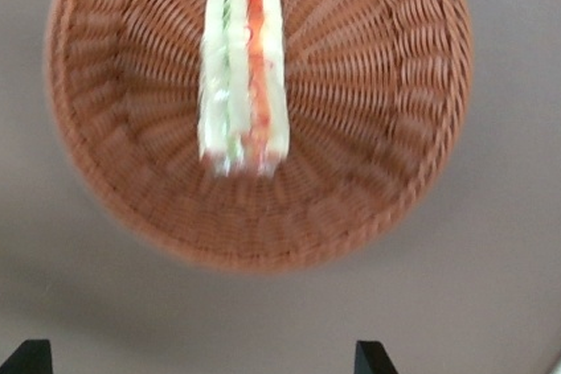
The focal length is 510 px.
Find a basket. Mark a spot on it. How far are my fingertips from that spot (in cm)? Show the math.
Where the fingertips would meet: pixel (207, 348), depth ≈ 16.3 cm
Basket: pixel (376, 17), depth ≈ 37.4 cm
Ahead = object depth - fingertip depth = 37.4 - 16.3 = 21.1 cm
Right of the fingertips ≈ 10.8 cm
Down from the fingertips ≈ -17.4 cm
Total distance = √(ahead² + right² + down²) = √(21.1² + 10.8² + (-17.4)²) = 29.4 cm
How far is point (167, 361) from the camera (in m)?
0.513
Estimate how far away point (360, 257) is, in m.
0.457
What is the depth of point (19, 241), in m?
0.476
